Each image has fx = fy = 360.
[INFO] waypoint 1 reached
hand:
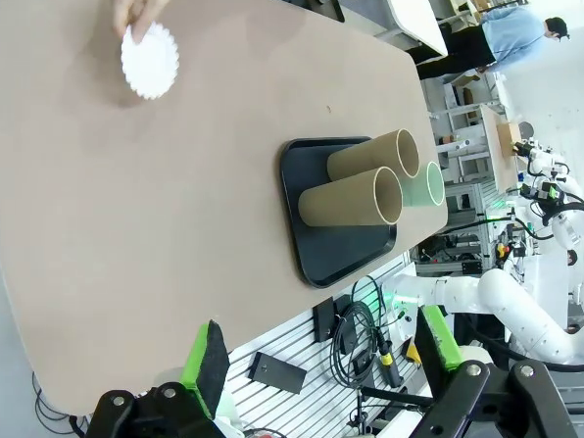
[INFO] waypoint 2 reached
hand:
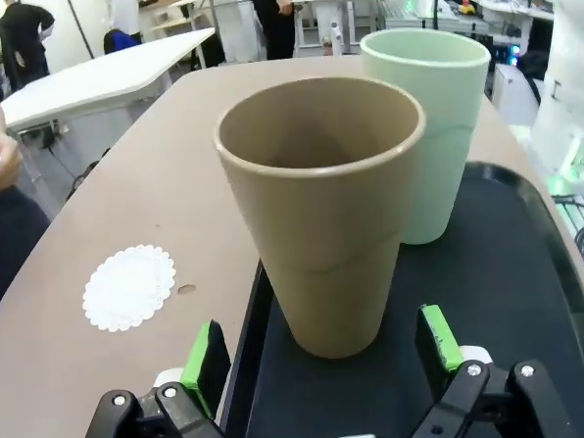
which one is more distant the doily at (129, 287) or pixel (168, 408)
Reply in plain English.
It would be the doily at (129, 287).
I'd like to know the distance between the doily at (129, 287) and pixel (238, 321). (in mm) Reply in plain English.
Around 113 mm, point to point.
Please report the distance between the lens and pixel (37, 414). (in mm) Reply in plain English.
I'd estimate 203 mm.
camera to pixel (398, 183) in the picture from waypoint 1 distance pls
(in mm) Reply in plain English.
539 mm from the camera.
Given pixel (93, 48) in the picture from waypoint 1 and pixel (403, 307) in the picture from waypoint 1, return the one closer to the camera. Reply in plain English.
Pixel (93, 48) in the picture from waypoint 1 is closest.
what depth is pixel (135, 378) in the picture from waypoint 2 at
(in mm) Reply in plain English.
Somewhere near 228 mm.
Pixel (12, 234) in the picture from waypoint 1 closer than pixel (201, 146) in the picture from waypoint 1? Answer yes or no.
Yes
